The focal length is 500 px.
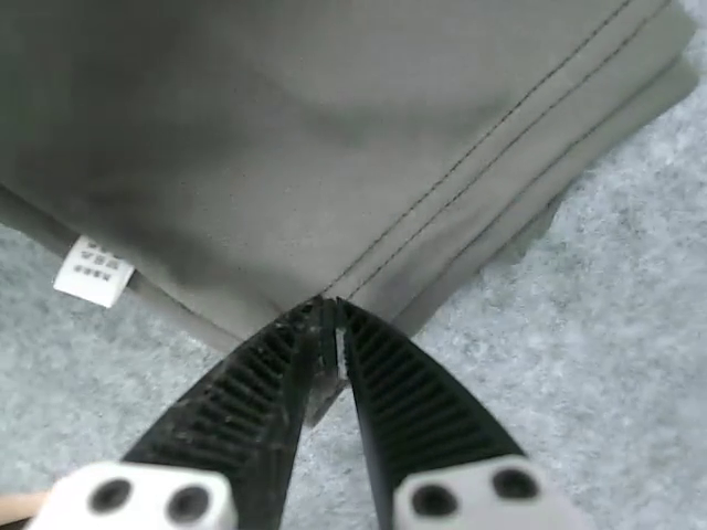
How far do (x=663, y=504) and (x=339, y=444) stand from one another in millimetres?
143

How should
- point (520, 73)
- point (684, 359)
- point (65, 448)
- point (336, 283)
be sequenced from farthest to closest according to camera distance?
point (65, 448) → point (684, 359) → point (336, 283) → point (520, 73)

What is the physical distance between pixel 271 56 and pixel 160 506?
0.377 ft

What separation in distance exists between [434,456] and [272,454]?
29 millimetres

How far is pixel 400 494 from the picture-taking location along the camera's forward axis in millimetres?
74

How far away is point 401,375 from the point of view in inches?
4.11

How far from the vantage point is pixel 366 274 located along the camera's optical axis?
0.521 feet

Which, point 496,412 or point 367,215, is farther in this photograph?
point 496,412

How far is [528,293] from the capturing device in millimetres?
174

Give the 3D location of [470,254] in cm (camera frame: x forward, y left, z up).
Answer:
(15.6, -3.8, 0.1)

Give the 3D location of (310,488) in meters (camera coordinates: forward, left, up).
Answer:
(0.216, 0.016, -0.099)

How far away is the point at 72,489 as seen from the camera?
75 millimetres

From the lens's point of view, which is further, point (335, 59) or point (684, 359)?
point (684, 359)

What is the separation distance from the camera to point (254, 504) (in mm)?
84

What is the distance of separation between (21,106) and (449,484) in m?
0.15

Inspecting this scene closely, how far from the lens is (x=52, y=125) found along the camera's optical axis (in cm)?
14.8

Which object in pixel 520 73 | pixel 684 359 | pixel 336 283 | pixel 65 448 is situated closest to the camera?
pixel 520 73

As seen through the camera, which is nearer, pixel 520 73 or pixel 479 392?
pixel 520 73

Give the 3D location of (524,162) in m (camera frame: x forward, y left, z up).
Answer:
(0.146, -0.051, 0.028)

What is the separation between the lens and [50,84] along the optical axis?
0.473 feet

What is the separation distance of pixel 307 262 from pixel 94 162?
0.07 metres

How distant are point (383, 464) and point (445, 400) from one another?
0.059 ft

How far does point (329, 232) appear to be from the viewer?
6.15 inches
